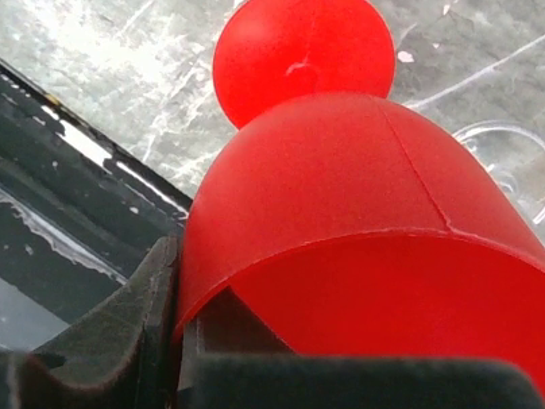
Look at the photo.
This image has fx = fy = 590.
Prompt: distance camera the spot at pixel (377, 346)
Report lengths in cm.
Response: around 15.3 cm

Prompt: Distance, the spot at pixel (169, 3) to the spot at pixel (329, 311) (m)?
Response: around 0.205 m

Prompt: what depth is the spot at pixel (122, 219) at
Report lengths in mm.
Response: around 346 mm

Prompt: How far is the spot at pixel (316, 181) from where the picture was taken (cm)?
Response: around 10.5 cm

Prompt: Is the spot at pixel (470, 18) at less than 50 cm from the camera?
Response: yes

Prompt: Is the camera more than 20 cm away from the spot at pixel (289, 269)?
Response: no

